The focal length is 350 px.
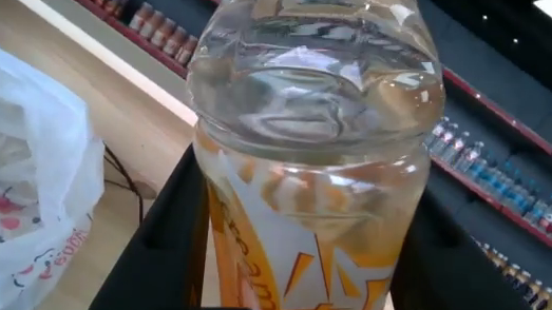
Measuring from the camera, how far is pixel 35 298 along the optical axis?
0.873 feet

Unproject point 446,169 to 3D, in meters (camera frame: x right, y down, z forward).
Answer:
(0.912, 0.077, 1.847)

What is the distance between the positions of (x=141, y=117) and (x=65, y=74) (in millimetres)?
147

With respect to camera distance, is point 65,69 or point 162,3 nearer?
point 65,69

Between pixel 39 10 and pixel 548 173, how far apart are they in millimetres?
2418

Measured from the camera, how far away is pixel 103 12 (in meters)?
1.589

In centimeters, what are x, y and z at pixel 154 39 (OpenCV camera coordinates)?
(-58.4, -55.5, 162.6)

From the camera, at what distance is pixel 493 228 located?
6.596 feet

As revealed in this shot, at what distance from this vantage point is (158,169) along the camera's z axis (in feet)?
1.853

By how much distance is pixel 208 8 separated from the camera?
5.952 feet

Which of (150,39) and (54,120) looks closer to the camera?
(54,120)

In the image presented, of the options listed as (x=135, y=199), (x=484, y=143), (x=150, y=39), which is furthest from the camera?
(x=484, y=143)

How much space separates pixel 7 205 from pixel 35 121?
9.2cm

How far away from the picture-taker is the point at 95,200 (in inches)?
13.10

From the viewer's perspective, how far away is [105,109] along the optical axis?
0.554 m

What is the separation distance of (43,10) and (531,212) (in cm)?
235.0

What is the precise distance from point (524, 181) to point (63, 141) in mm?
2328

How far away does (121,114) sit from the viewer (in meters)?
0.552

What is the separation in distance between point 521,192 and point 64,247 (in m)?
2.256

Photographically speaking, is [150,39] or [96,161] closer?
[96,161]

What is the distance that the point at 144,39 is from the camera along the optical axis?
1.606m

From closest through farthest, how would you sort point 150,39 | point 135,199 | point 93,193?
point 93,193, point 135,199, point 150,39

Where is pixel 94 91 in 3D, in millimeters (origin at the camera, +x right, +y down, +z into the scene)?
(-297, -105, 550)
